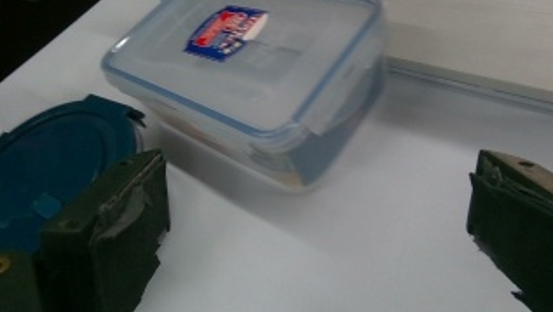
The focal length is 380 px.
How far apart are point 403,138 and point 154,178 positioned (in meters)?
0.192

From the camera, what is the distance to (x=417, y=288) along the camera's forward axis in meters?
0.193

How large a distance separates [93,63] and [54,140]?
0.214 meters

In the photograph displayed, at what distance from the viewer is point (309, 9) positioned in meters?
0.238

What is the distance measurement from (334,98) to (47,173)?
0.177 m

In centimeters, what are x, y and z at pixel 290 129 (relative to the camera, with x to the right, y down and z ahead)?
(0.7, -1.3, 19.3)

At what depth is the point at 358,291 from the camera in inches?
7.93

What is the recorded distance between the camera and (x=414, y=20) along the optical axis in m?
0.281

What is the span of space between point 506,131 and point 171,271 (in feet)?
0.737

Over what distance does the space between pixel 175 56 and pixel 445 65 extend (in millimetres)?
182

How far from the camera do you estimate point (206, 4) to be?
0.286 m

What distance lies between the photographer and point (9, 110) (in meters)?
0.432

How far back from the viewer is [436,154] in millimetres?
231

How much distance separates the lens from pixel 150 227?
3.36 inches

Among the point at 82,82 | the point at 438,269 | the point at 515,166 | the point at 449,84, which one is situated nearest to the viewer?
the point at 515,166

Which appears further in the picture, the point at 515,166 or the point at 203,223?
the point at 203,223

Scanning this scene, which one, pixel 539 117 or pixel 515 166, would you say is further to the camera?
pixel 539 117

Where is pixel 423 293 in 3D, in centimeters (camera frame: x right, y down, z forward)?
(7.4, 7.0, 19.1)

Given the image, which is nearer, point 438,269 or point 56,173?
point 438,269

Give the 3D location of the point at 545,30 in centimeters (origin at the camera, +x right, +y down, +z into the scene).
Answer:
(17.3, -8.1, 23.6)

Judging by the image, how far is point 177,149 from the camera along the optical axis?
30.8 cm

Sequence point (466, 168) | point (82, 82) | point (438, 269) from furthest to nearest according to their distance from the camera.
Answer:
point (82, 82) → point (466, 168) → point (438, 269)

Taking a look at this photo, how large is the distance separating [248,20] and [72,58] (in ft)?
0.995
